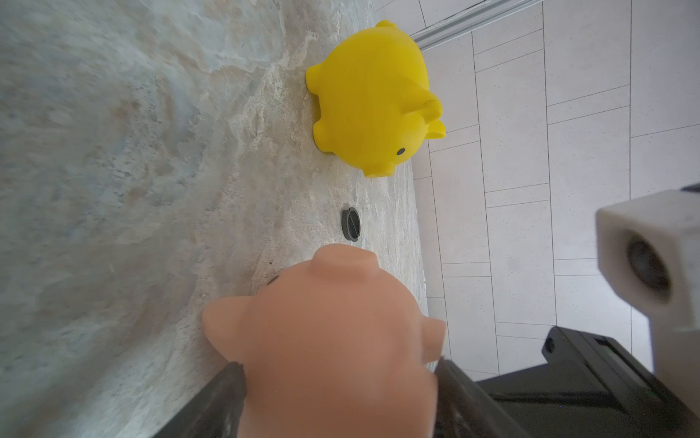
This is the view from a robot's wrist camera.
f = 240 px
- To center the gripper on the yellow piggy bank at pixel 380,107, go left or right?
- Right.
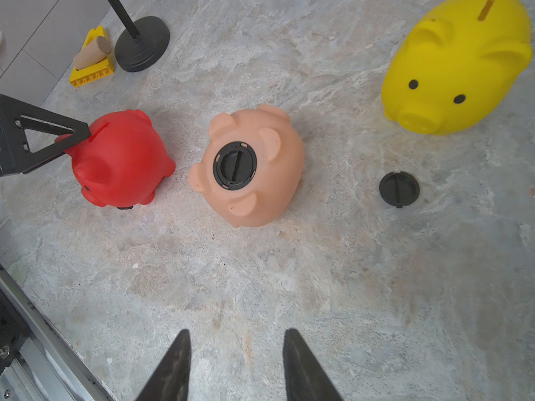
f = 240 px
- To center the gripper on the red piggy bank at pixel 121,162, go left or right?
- Left.
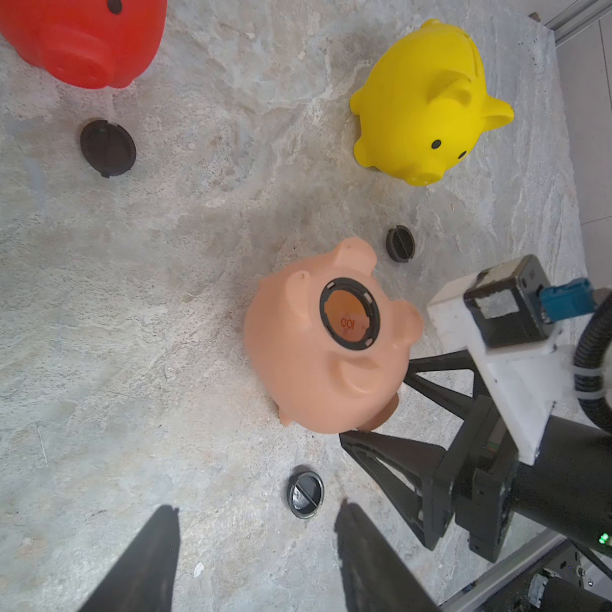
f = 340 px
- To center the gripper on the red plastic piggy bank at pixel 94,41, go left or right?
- Left.
